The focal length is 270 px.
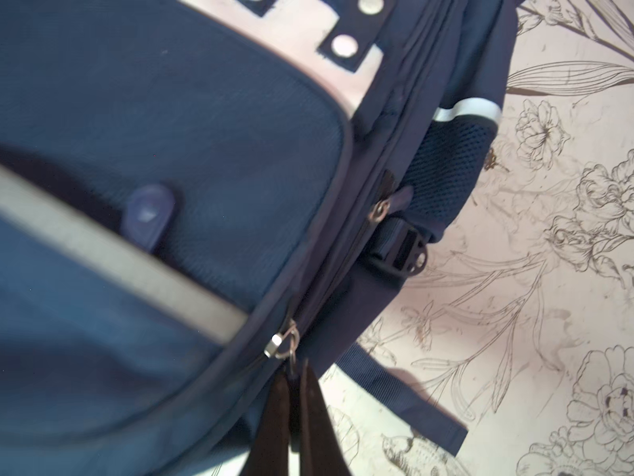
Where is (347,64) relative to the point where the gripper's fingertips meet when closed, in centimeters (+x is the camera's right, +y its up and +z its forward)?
(2.2, 12.0, 2.3)

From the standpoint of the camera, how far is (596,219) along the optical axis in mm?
282

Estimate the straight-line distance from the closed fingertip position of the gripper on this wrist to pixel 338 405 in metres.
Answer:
0.150

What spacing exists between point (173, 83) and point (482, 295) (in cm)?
27.4

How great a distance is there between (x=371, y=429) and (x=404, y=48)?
249 mm

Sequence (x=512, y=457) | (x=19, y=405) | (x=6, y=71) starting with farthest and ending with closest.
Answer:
(x=512, y=457)
(x=6, y=71)
(x=19, y=405)

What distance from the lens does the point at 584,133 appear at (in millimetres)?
286

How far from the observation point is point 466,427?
243 mm

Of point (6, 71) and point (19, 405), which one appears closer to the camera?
point (19, 405)

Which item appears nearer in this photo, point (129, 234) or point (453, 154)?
point (129, 234)

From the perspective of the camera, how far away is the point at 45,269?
6.6 centimetres

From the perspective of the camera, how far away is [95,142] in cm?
8.2

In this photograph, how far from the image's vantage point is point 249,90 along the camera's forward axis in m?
0.100

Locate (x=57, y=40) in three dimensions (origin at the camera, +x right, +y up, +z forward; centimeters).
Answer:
(-9.8, 6.9, 9.0)

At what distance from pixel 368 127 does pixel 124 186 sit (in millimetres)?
95

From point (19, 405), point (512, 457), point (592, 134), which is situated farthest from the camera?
point (592, 134)

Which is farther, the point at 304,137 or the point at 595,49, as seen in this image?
the point at 595,49

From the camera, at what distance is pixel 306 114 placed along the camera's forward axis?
0.337 ft

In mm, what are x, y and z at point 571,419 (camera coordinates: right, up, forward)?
(224, -150, 264)

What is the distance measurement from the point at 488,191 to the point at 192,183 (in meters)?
0.265

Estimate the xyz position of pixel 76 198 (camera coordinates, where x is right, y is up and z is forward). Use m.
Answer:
(-0.074, 0.011, 0.075)

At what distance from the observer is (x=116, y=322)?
68mm

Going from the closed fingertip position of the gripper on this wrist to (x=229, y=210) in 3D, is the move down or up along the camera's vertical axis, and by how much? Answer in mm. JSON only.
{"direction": "up", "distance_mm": 58}

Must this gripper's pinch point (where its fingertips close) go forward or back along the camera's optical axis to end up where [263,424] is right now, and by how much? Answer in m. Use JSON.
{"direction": "back", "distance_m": 0.028}

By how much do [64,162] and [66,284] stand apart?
0.126 ft

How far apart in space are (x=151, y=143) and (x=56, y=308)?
54 millimetres

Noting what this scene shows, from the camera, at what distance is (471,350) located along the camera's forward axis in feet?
0.814
